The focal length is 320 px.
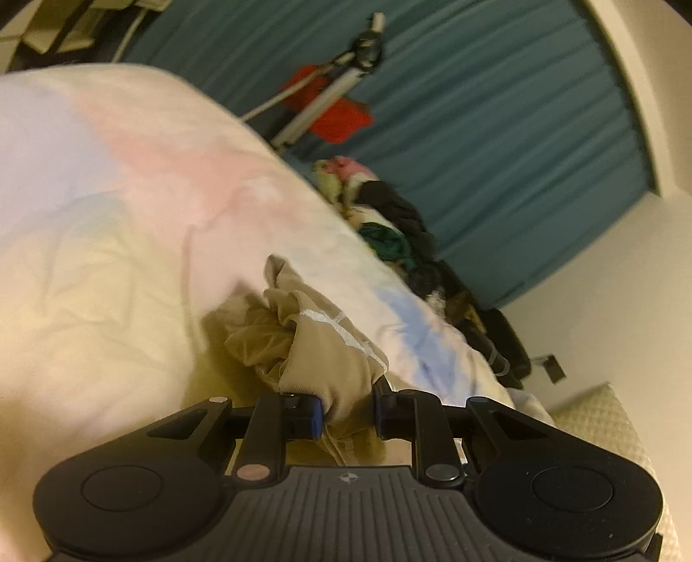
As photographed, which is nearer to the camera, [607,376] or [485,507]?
[485,507]

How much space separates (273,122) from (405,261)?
82.5 centimetres

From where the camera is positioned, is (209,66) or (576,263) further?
(576,263)

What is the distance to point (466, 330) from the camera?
4.313 feet

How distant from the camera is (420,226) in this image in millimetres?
1333

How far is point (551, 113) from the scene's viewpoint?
1318mm

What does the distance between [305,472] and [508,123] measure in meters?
1.883

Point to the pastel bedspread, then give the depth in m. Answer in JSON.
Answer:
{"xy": [130, 216], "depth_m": 0.205}

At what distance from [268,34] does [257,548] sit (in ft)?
5.657

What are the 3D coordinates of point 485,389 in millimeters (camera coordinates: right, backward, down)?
(318, -685, 204)

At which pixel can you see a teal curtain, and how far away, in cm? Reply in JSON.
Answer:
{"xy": [519, 130], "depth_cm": 141.3}

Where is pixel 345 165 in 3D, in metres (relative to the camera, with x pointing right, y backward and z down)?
(-0.013, -1.310, -0.585)

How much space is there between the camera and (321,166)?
134.5 cm

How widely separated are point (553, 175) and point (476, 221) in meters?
0.594

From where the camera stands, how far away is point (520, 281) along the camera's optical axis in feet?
6.619

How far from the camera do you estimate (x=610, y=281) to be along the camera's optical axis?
1536 mm

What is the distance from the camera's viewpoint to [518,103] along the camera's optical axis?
51.90 inches

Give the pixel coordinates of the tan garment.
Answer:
(329,346)

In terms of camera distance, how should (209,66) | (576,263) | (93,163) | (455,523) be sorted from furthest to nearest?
(576,263), (209,66), (93,163), (455,523)

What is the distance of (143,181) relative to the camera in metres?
0.231
